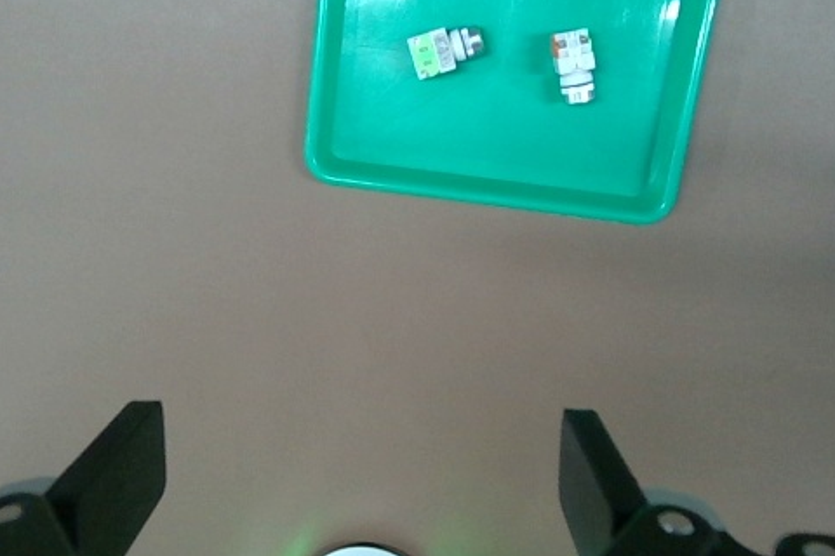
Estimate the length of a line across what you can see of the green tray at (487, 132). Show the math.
True size ≈ 33.7 cm
Opposite edges: (317, 37), (700, 81)
Size in pixels = √((700 − 317)² + (81 − 37)²) = 386 px
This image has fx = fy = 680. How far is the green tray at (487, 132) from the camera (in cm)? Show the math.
Distance from the camera = focal length × true size ÷ size in pixels = 680 × 33.7 ÷ 386 = 59.4 cm
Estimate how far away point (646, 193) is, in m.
0.62
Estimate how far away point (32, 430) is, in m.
0.72
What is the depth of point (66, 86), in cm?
63.8
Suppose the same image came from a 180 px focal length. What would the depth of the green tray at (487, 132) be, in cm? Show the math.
Distance from the camera = focal length × true size ÷ size in pixels = 180 × 33.7 ÷ 386 = 15.7 cm
